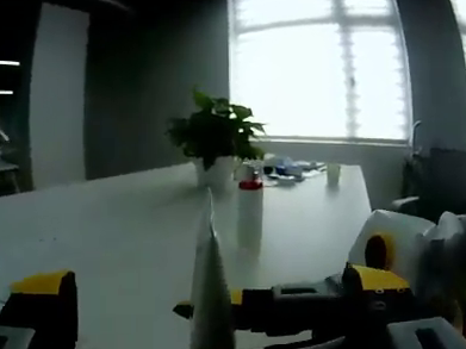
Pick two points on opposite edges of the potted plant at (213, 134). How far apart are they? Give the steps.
Real size: about 28.8 cm
Edges: (187, 155), (247, 107)
Apparent size = sqrt((247 - 187)^2 + (155 - 107)^2) = 77 px
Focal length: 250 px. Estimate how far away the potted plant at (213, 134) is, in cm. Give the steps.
Depth = focal length * real size / apparent size = 250 * 28.8 / 77 = 93.5 cm
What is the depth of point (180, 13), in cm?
266.4
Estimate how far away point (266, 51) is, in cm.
226.3
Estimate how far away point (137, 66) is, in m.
3.074
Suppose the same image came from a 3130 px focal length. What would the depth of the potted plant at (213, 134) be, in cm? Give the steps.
Depth = focal length * real size / apparent size = 3130 * 28.8 / 77 = 1170.7 cm
